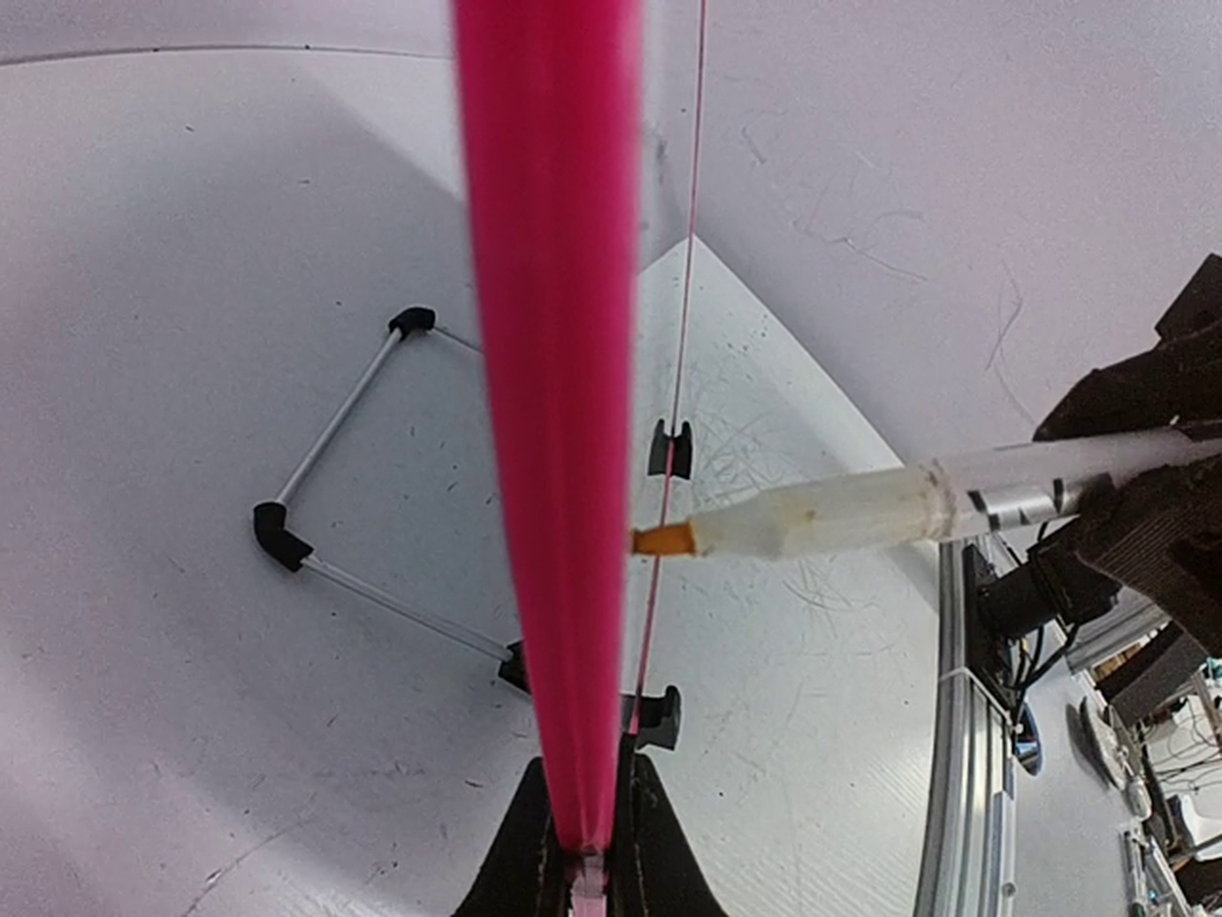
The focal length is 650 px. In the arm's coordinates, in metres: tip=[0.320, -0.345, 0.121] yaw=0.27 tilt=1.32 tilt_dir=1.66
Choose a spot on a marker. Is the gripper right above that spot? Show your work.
Marker: pixel (969, 495)
Going straight down, the gripper lands at: (366, 855)
Gap right in the image ~ 0.004 m
Gap up in the image ~ 0.012 m
Image right, in the arm's axes = (cos(yaw), sin(yaw)) = (cos(0.27), sin(0.27)) = (0.964, 0.267)
Image up, in the arm's axes = (-sin(yaw), cos(yaw)) = (-0.267, 0.964)
Move = gap right * image right + gap up * image up = 0.004 * (0.964, 0.267) + 0.012 * (-0.267, 0.964) = (0.001, 0.013) m
New position = tip + move = (0.320, -0.345) + (0.001, 0.013) = (0.321, -0.332) m
Distance to move = sqrt(0.001**2 + 0.013**2) = 0.013 m
Lined up (within 0.02 m)? 0.013 < 0.02, so yes
